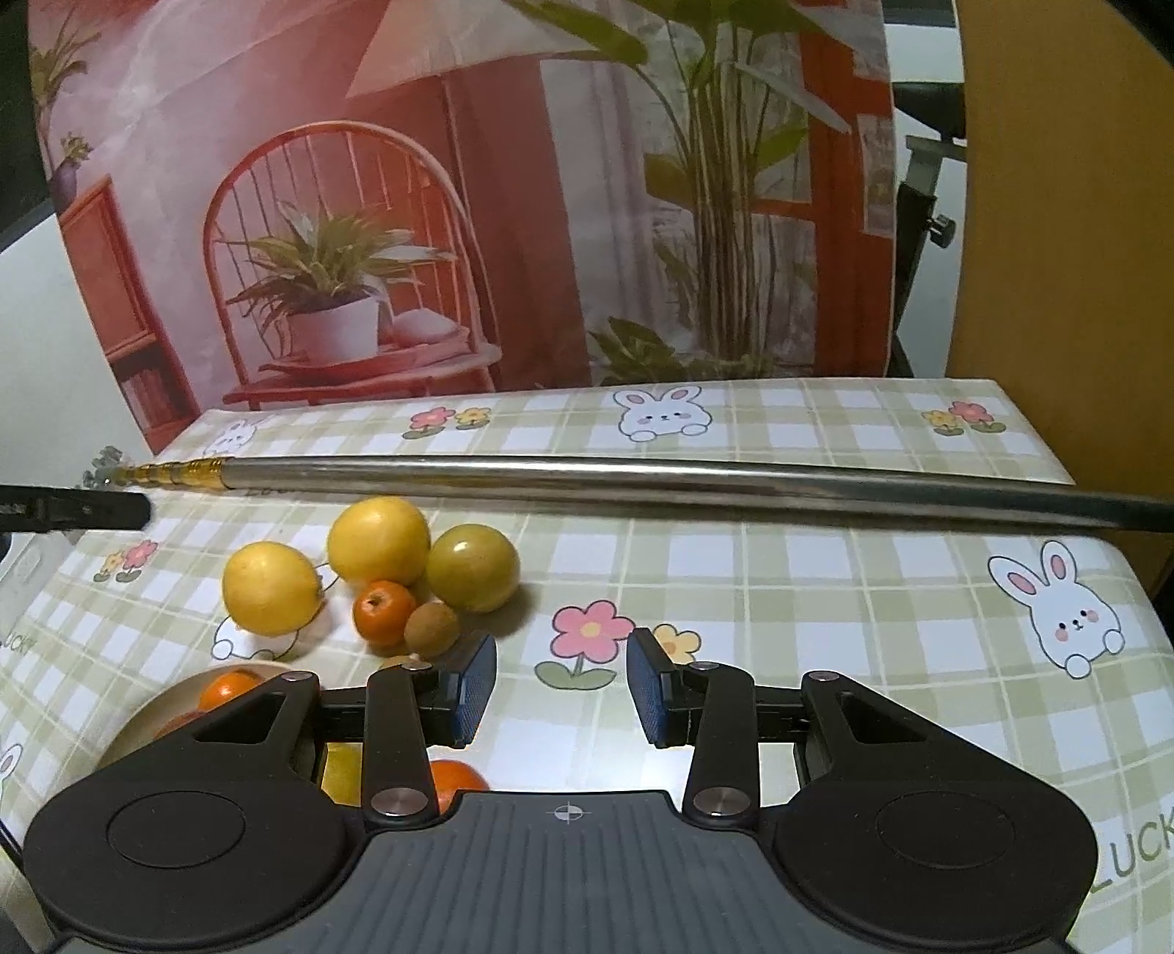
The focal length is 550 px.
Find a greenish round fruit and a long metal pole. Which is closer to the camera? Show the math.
Greenish round fruit: at (474, 566), depth ≈ 27.9 cm
Long metal pole: at (661, 481), depth ≈ 32.9 cm
Compare the depths: 27.9 < 32.9
Closer to the camera: greenish round fruit
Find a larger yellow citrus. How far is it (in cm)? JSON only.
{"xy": [378, 540], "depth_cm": 30.0}
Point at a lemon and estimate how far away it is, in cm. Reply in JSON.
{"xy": [272, 588], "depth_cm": 28.0}
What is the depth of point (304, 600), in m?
0.291
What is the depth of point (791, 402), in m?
0.423
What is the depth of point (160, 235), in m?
0.592
